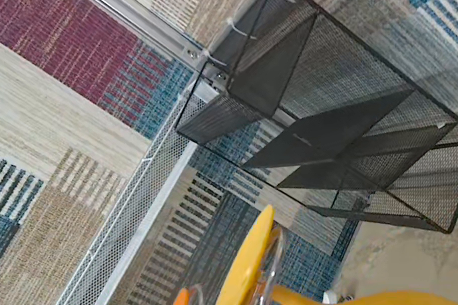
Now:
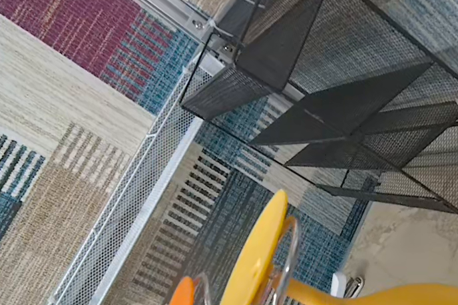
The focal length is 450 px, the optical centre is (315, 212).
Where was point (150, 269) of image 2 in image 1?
[144, 290]
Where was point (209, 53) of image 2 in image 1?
[203, 81]
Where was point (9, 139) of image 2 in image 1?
[9, 164]
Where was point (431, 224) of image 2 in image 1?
[417, 243]
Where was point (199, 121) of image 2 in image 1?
[193, 145]
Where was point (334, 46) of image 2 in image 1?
[322, 74]
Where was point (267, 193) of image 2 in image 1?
[258, 213]
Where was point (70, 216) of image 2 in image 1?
[67, 238]
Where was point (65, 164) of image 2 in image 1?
[63, 187]
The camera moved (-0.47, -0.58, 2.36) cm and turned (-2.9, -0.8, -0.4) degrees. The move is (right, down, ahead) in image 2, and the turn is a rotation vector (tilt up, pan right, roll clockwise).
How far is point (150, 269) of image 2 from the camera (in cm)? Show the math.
Same point in image 1: (144, 290)
Lens distortion: small, but non-square pixels can throw off triangulation
Estimated depth ≈ 76.5 cm
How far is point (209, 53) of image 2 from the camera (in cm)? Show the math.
Same point in image 1: (203, 81)
Lens distortion: small, but non-square pixels can throw off triangulation
Estimated depth ≈ 69.4 cm
